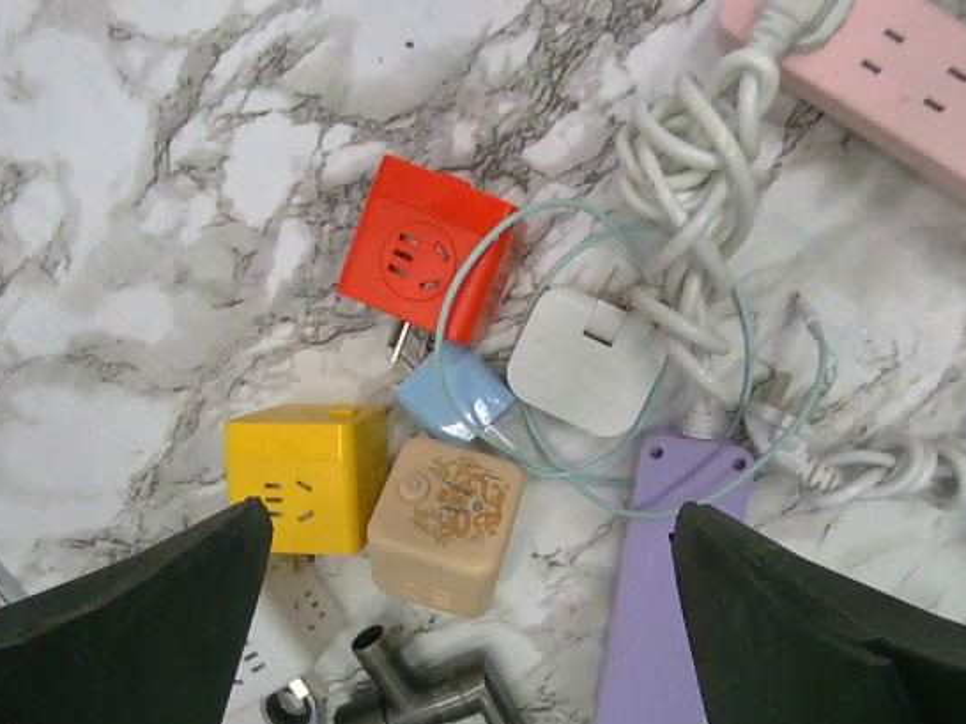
Determine whether the beige square plug is narrower than 0.9 inches. (Y/N)
N

Checking: how far is the beige square plug from my camera right now? A rough figure will do.
approx. 11 inches

